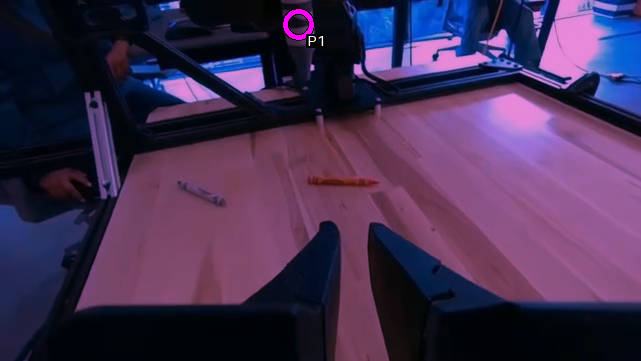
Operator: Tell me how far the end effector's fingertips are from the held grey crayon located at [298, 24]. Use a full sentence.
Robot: The held grey crayon located at [298, 24] lies roughly 0.068 m from the fingertips.
